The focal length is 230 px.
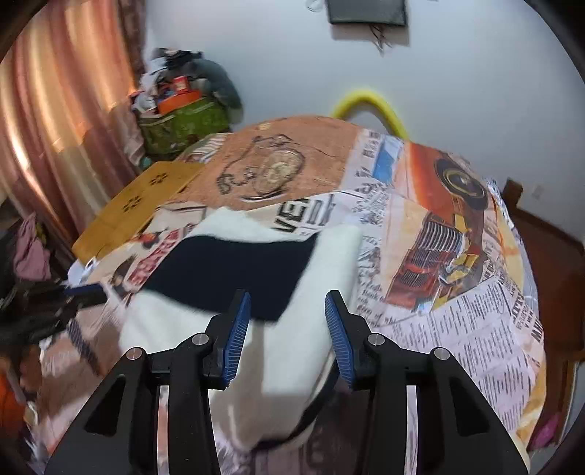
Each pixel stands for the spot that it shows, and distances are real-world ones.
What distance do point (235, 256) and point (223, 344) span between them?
0.15 m

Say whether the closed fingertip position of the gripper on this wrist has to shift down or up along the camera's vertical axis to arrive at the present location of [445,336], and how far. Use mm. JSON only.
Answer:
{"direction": "down", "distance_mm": 56}

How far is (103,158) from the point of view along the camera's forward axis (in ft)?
3.65

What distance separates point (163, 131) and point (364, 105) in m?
1.30

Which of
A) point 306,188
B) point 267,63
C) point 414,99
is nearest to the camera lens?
point 306,188

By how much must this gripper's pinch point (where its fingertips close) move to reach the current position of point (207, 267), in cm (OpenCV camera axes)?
(-8.0, -1.2, 8.9)

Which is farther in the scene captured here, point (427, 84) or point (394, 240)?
point (427, 84)

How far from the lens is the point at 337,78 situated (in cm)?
100.0

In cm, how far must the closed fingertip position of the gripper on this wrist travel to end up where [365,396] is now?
12.2

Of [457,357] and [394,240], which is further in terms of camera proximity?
[394,240]

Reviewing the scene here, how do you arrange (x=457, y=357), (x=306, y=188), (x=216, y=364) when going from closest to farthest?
(x=216, y=364), (x=457, y=357), (x=306, y=188)

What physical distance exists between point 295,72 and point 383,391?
1470mm

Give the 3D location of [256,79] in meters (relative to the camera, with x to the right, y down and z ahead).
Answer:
(-0.189, -1.078, 1.189)

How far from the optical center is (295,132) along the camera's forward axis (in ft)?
1.85

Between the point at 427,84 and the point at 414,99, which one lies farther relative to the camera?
the point at 414,99

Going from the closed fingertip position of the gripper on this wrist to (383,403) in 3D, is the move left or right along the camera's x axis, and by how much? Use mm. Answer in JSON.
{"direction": "right", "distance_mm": 26}

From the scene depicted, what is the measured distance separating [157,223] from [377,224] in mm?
452

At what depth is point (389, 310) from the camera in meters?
0.21

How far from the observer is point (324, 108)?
1180mm

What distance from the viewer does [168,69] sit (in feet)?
3.41

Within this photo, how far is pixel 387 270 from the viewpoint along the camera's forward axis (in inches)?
9.48

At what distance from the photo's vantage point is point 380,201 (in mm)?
320

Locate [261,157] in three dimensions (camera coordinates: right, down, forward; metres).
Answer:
(-0.060, -0.219, 0.545)

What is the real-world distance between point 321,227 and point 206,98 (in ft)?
4.78

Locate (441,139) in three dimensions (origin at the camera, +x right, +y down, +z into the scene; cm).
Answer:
(88.7, -58.8, 95.5)

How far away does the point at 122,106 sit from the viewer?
3.776 feet

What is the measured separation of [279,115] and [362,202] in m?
1.30
